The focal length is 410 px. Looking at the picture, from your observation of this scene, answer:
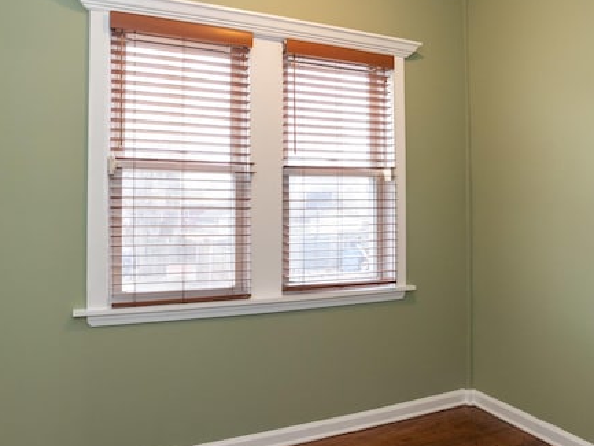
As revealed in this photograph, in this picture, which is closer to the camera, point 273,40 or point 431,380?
point 273,40

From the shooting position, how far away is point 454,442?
7.74ft

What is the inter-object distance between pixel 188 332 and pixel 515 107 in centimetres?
227

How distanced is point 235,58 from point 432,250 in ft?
5.55

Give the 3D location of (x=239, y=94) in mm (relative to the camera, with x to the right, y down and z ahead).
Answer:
(-310, -681, 2107)

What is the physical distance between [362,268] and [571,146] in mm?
1254

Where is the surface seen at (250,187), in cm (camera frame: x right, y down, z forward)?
(-25, -19, 213)

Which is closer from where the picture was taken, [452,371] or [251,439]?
[251,439]

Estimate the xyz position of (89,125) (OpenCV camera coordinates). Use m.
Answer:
(-0.96, -0.45, 1.79)

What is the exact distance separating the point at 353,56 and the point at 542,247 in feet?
4.95

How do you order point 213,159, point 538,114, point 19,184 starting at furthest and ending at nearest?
point 538,114 > point 213,159 > point 19,184

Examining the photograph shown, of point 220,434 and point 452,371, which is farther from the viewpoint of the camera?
point 452,371

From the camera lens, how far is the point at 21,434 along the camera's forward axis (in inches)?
67.3

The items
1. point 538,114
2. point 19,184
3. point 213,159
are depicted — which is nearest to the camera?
point 19,184

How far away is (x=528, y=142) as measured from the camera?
2475 millimetres

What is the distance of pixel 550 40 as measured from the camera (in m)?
2.34

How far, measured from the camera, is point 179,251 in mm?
1984

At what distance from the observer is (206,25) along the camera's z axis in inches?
78.0

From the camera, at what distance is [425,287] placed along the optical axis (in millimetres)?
2689

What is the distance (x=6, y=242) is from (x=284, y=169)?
54.2 inches

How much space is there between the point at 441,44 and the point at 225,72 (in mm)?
1499

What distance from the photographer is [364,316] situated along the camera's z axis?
249cm

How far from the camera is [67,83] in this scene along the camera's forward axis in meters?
1.76
